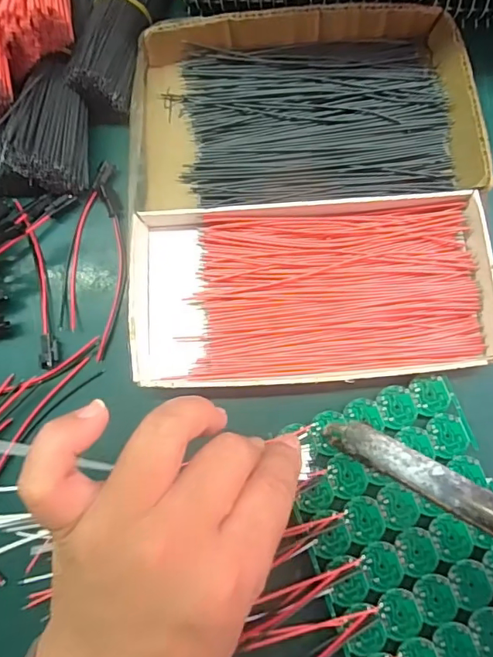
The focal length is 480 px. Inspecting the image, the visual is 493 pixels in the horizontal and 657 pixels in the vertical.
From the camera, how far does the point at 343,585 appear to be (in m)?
0.24

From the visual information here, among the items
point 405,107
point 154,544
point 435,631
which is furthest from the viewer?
point 405,107

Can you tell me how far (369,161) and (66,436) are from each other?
0.674 ft

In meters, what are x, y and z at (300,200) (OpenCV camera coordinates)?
(0.031, -0.072, 0.261)

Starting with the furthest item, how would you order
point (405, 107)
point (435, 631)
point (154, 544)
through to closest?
point (405, 107) > point (435, 631) > point (154, 544)

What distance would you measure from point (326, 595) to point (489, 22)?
341mm

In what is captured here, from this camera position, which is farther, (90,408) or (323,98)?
(323,98)

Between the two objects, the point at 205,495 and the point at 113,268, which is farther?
the point at 113,268

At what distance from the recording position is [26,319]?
28.5cm

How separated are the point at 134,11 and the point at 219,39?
5.1cm

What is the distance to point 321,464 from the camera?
0.25m

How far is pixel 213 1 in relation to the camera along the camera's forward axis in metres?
0.28

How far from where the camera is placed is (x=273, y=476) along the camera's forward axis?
0.20 metres

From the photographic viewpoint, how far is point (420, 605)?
0.24 meters

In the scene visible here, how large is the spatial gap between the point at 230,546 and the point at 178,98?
0.24 meters

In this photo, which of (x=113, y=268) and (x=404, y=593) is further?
(x=113, y=268)

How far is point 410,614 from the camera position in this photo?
23.9 cm

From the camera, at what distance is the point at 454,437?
24.5 centimetres

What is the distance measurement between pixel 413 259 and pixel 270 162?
0.319ft

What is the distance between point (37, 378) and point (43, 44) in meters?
0.18

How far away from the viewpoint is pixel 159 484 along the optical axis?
17.7 centimetres

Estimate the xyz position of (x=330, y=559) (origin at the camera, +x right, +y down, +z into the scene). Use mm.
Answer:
(42, 112, 245)

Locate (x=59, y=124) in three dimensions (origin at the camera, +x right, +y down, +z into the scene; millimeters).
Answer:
(-101, -111, 254)
